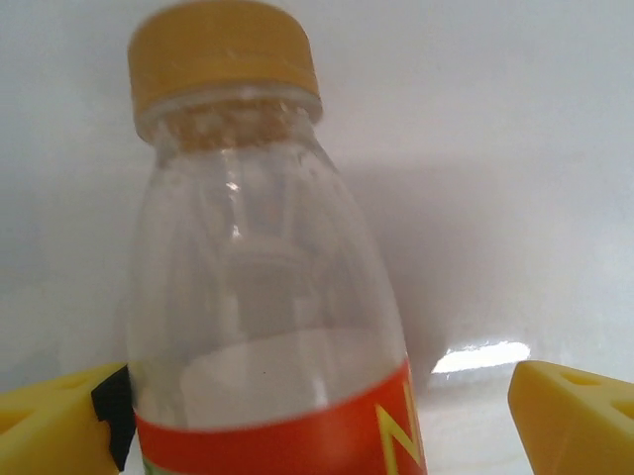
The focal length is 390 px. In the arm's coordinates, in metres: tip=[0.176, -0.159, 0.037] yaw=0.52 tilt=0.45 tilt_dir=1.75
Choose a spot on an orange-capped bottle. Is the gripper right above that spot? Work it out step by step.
Orange-capped bottle: at (269, 368)
Going straight down, the gripper lands at: (324, 381)
Error right in the picture ≈ -0.014 m
Error up in the picture ≈ 0.012 m
Picture right, in the arm's axes = (cos(yaw), sin(yaw)) = (cos(0.52), sin(0.52)) = (0.868, 0.497)
Picture up, in the arm's axes = (-sin(yaw), cos(yaw)) = (-0.497, 0.868)
Move = error right * picture right + error up * picture up = -0.014 * (0.868, 0.497) + 0.012 * (-0.497, 0.868) = (-0.018, 0.003) m
Target = tip + move = (0.176, -0.159) + (-0.018, 0.003) = (0.158, -0.156) m
Distance to move = sqrt((-0.018)^2 + 0.003^2) = 0.018 m
Lined up (within 0.02 m)? 0.018 < 0.02, so yes
